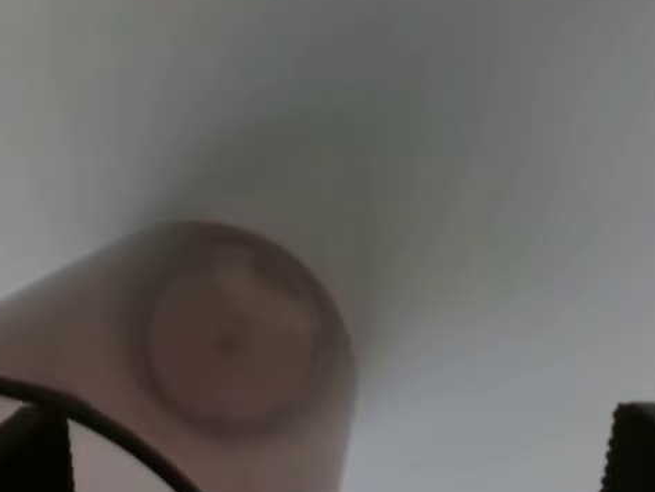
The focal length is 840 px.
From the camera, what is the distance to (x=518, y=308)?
0.182 metres

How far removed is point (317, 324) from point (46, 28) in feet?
0.288

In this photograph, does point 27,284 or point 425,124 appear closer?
point 425,124

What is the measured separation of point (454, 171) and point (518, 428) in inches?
2.36

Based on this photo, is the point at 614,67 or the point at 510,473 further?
the point at 510,473

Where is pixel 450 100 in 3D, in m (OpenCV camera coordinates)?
(0.025, -0.030, 0.173)

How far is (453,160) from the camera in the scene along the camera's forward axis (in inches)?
6.92

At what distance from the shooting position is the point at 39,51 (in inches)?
7.16

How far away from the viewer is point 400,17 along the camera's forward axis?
0.557 ft

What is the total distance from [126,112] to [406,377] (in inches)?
3.36

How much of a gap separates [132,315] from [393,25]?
86 mm

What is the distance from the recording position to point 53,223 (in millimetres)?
192

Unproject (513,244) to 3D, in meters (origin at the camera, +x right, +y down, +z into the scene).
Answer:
(0.039, 0.000, 0.179)

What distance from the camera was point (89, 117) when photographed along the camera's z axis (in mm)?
184

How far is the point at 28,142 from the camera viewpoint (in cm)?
18.8

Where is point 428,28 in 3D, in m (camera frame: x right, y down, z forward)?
(0.020, -0.044, 0.169)

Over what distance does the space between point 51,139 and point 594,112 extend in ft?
0.381

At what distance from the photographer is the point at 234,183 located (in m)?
0.184

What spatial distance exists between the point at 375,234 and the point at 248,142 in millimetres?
34

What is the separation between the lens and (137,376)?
0.191m

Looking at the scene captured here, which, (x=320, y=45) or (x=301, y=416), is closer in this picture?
(x=320, y=45)
